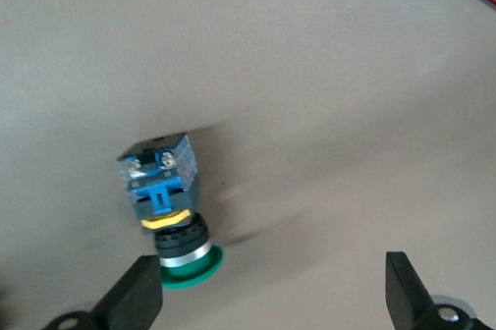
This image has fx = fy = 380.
[request] In the gripper's own frame, what is the left/right and up/down move toward the green-capped button at <169, 206>, in centimeters?
[reply] left: 5.6 centimetres / up: 1.4 centimetres
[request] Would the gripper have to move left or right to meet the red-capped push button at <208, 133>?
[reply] red-capped push button not found
